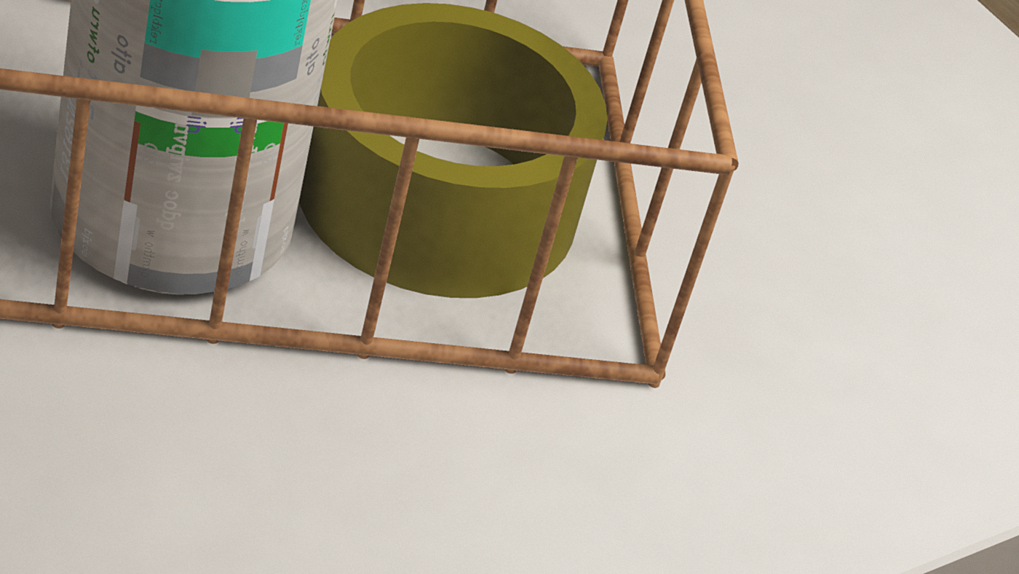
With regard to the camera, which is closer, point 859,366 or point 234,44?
point 234,44

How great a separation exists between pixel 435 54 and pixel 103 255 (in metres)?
0.146

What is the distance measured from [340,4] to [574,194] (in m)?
0.158

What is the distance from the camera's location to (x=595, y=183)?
0.852 m

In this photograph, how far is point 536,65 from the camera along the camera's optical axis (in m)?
0.823

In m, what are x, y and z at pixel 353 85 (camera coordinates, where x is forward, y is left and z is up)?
(0.812, 0.053, 0.068)

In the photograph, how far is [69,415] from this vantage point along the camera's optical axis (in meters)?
0.718

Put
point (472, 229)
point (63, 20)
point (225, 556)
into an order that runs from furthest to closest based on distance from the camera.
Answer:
1. point (63, 20)
2. point (472, 229)
3. point (225, 556)

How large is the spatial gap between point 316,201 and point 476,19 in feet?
0.289

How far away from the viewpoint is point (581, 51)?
35.33 inches

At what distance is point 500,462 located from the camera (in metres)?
0.740

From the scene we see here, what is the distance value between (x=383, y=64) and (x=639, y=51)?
0.133m

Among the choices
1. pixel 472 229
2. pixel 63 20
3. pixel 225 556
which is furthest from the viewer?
pixel 63 20

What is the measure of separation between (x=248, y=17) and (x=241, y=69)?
0.019 metres

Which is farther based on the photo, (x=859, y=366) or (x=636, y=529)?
(x=859, y=366)

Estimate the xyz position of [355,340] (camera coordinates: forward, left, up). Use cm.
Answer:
(75.7, 4.8, -1.7)

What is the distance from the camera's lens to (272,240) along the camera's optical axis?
76.5cm

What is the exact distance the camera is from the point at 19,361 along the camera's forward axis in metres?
0.730

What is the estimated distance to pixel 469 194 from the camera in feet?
2.499

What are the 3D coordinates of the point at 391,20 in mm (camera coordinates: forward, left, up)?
(817, 40, 90)

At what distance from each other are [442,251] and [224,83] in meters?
0.108

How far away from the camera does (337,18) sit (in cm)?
88.1

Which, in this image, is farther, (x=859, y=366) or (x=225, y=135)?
(x=859, y=366)
